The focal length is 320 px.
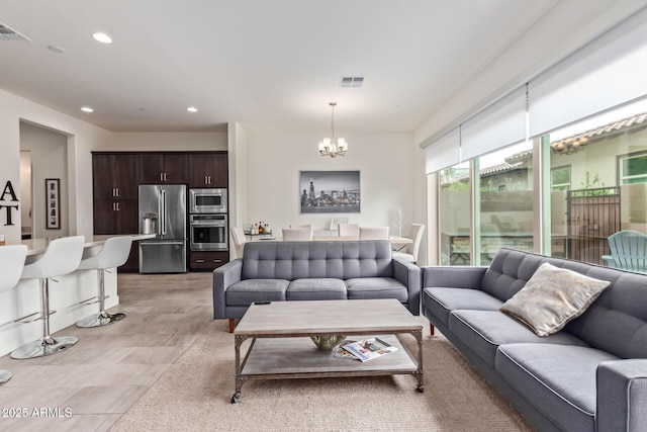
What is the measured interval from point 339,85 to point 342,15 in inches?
60.2

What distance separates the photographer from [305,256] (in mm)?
3646

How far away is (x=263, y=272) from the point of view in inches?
138

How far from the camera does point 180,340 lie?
2.93 metres

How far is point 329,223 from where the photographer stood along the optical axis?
22.6ft

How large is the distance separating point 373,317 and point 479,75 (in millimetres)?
3382

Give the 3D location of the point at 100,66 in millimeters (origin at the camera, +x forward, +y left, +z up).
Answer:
(3701, 2554, 1715)

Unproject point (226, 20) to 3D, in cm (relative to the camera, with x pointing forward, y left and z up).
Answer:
(286, 85, 172)

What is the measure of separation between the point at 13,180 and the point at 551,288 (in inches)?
248

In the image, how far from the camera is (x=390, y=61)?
3.65m

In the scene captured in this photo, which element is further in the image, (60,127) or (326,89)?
(60,127)

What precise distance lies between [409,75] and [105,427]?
433 centimetres

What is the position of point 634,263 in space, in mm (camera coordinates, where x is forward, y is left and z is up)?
(2295, -2209, -338)

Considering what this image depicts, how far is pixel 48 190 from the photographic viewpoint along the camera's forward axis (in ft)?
19.0

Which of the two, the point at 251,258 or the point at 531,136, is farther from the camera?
the point at 251,258

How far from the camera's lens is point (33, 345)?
277cm

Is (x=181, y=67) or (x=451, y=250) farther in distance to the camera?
(x=451, y=250)

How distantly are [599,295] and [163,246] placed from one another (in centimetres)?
628

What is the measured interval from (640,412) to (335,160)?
618 cm

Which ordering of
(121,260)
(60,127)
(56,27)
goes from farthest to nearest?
(60,127) > (121,260) > (56,27)

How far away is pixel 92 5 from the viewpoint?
2.63 m

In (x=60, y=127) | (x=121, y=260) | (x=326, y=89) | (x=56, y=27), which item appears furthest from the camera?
(x=60, y=127)

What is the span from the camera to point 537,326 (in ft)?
6.25
